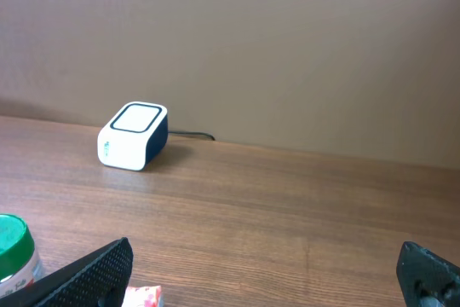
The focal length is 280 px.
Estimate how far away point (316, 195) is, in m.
0.479
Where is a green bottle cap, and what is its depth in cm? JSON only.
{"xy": [14, 243], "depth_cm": 21.3}
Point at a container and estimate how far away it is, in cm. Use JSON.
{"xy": [18, 264], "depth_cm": 21.5}
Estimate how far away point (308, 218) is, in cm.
41.9
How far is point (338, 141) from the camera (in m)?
0.636
